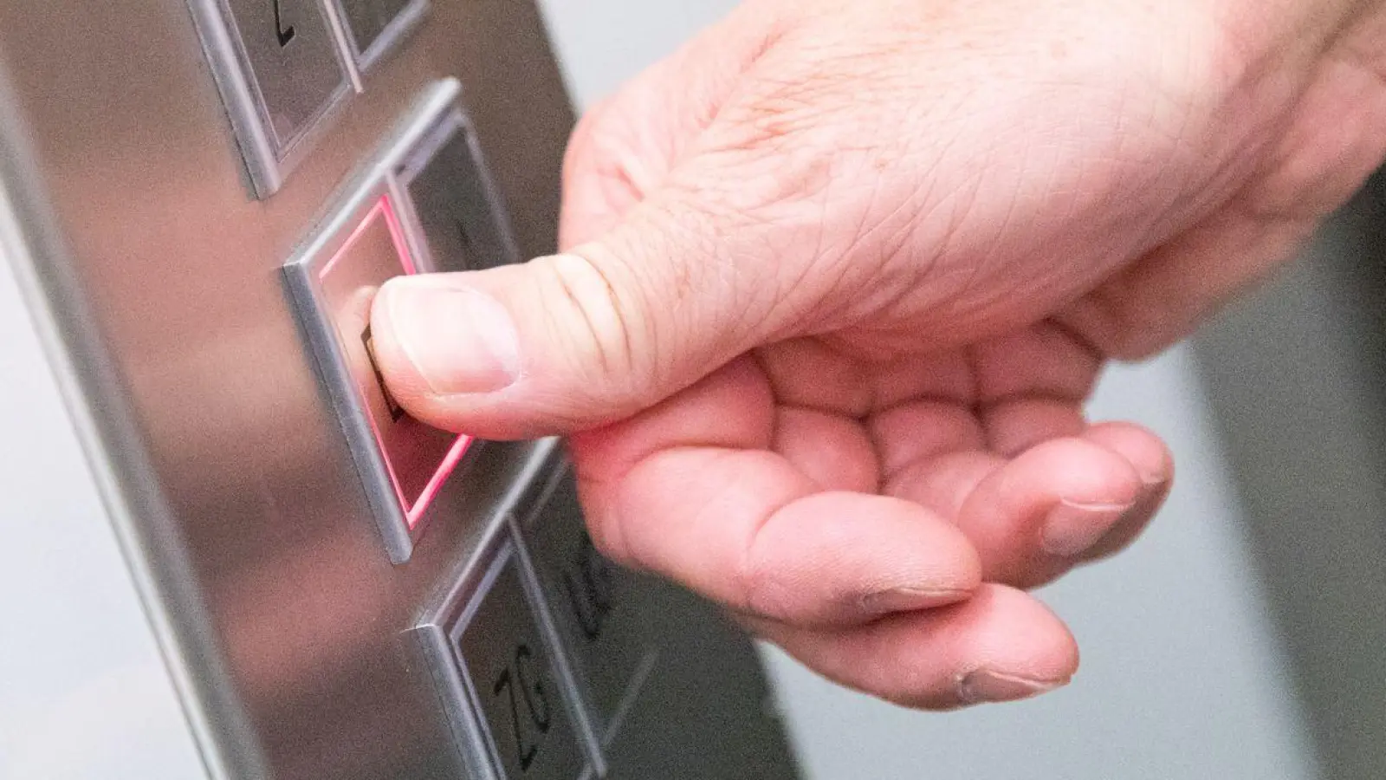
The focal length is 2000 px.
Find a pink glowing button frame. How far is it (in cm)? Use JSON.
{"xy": [348, 382], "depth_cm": 25.4}
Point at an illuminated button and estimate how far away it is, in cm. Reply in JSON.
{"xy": [358, 378], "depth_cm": 25.7}
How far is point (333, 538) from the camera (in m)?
0.25
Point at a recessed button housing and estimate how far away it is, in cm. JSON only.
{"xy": [355, 279], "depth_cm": 26.0}
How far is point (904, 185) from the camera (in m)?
0.31
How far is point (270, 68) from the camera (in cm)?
24.3
